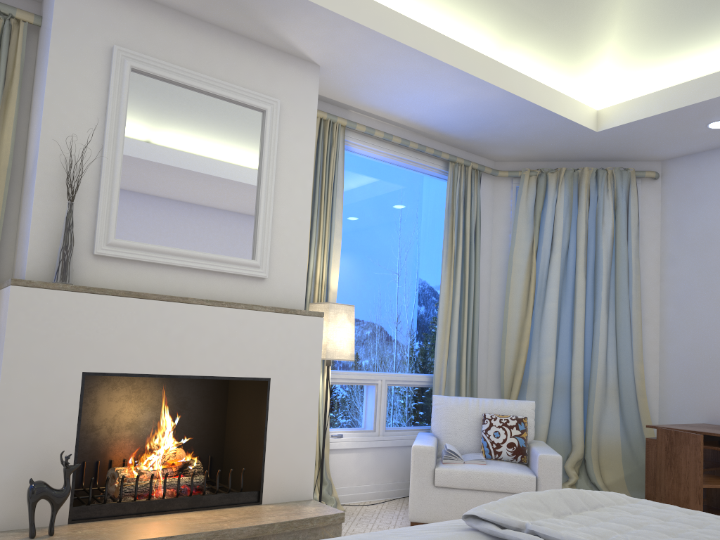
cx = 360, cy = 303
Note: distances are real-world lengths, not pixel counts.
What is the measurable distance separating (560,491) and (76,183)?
7.43 feet

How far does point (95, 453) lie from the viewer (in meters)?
3.00

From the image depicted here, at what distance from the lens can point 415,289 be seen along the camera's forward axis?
14.5ft

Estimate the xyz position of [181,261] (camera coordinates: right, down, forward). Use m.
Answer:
(-0.83, -0.20, 2.90)

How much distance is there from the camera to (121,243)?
273 centimetres

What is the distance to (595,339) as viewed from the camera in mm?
4485

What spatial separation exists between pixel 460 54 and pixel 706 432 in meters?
2.51

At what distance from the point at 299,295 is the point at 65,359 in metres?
1.20

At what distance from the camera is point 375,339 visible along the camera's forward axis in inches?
165

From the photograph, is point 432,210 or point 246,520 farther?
point 432,210

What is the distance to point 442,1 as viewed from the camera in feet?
10.8

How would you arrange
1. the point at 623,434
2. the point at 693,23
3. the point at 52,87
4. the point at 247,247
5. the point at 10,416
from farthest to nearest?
1. the point at 623,434
2. the point at 693,23
3. the point at 247,247
4. the point at 52,87
5. the point at 10,416

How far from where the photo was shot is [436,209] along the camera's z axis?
4.58 m

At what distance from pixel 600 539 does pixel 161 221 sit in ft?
7.50

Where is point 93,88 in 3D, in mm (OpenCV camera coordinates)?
(-1164, -938, 2724)

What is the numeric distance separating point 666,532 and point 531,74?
127 inches

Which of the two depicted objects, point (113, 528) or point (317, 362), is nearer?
point (113, 528)

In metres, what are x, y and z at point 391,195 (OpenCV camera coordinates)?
(0.22, -0.75, 4.32)

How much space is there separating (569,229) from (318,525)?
2.94 m

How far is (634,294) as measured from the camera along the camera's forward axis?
14.8 feet

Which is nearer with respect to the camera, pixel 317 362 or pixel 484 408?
pixel 317 362

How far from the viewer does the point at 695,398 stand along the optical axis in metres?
4.29

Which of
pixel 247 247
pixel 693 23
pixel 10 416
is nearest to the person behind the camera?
pixel 10 416
